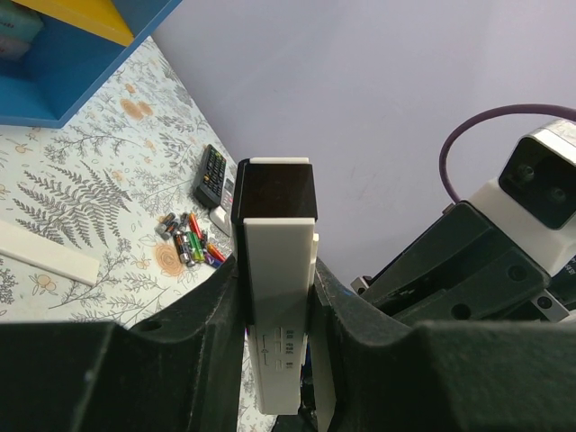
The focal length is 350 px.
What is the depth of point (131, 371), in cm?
4.0
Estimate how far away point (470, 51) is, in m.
0.66
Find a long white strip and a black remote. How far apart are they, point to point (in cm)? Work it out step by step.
Long white strip: pixel (21, 245), depth ~ 28.4 cm
Black remote: pixel (207, 188), depth ~ 55.3 cm
Difference across the image ~ 11.9 cm
Depth difference = 55.3 - 28.4 = 26.9 cm
Straight-line distance = sqrt(difference across the image**2 + depth difference**2) = sqrt(11.9**2 + 26.9**2) = 29.4 cm
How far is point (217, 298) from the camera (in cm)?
9.4
